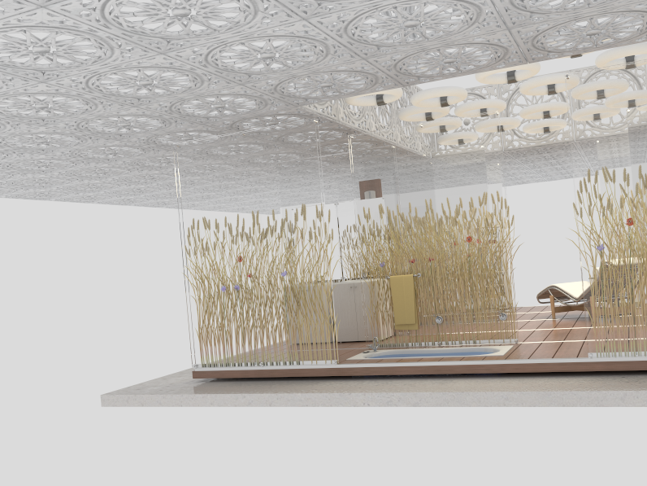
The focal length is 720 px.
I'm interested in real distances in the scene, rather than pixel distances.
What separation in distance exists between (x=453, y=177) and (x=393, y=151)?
0.79 meters

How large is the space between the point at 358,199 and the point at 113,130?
2979 millimetres

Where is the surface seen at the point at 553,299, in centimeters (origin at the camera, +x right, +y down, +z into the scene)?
(328, 82, 1034)

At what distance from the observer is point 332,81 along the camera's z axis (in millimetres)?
6902

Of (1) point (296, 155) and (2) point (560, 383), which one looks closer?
(2) point (560, 383)

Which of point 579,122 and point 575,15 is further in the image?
point 579,122

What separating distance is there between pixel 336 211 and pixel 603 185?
436 centimetres

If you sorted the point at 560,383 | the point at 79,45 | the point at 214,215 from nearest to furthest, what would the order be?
the point at 79,45 → the point at 560,383 → the point at 214,215

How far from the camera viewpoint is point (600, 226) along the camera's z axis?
6558 millimetres

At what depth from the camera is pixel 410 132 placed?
8530 mm

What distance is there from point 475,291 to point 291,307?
215 cm

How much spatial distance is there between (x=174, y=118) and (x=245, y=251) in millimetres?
1634

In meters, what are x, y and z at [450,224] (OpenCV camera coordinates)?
(1.47, -0.21, 8.35)

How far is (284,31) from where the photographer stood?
17.6ft

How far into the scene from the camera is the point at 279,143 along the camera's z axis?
7811mm

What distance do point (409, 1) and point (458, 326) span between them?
436 cm

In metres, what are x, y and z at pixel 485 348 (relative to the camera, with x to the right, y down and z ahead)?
(1.79, 1.17, 7.93)

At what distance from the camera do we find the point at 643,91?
642 cm

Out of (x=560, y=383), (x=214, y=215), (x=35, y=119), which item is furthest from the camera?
(x=214, y=215)

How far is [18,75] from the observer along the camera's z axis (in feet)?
19.1

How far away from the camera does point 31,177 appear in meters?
11.2

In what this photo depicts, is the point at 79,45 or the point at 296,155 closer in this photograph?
the point at 79,45

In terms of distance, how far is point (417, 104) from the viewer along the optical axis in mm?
9328
